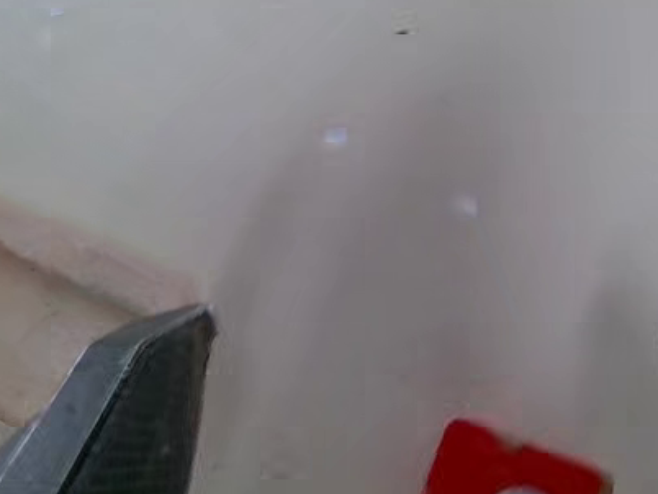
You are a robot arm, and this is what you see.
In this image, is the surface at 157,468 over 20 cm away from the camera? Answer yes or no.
No.

